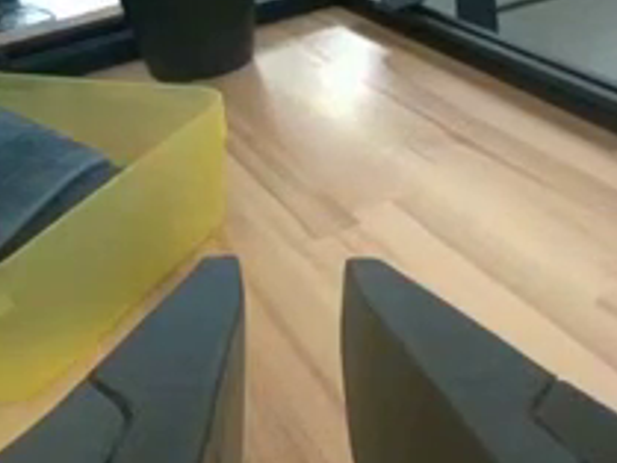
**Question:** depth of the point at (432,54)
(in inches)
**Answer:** about 26.8 inches

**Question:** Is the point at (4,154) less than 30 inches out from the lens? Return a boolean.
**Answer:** true

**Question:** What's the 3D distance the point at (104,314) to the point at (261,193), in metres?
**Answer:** about 0.132 metres

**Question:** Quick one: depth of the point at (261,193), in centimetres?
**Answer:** about 52.5 centimetres

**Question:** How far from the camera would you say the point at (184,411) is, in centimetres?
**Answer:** about 6.9 centimetres

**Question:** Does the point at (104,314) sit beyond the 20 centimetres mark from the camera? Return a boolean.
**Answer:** true

